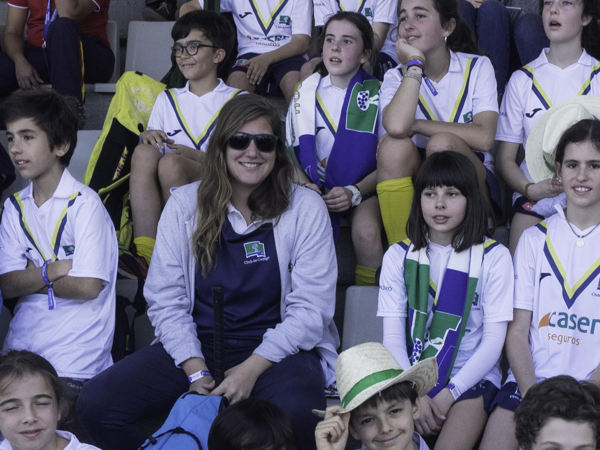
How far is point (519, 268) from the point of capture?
11.0ft

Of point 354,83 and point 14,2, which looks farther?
point 14,2

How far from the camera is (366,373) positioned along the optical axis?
2701 mm

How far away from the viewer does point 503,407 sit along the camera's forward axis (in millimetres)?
3138

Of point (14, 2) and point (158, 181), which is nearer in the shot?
point (158, 181)

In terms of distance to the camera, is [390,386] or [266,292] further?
[266,292]

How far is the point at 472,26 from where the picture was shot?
16.3 feet

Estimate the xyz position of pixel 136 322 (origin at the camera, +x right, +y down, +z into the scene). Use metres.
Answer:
(-0.61, 0.37, 4.18)

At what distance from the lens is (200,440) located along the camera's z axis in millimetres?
2977

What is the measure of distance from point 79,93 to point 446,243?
2647mm

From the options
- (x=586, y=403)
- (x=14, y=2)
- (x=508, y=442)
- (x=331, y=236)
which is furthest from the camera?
(x=14, y=2)

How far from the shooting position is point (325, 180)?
428 cm

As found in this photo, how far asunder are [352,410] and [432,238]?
91cm

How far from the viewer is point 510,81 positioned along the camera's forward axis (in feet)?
14.2

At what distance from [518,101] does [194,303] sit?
1.54m

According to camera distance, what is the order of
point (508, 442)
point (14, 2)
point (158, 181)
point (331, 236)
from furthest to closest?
point (14, 2), point (158, 181), point (331, 236), point (508, 442)

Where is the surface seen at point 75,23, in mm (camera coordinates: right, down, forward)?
(-1075, -967, 5528)

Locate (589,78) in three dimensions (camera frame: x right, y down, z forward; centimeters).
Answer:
(112, -57, 420)

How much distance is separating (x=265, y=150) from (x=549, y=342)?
3.63 ft

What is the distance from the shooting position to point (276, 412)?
2.73 meters

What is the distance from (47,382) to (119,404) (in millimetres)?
702

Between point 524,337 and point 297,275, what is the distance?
2.51 feet

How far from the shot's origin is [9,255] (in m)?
3.77
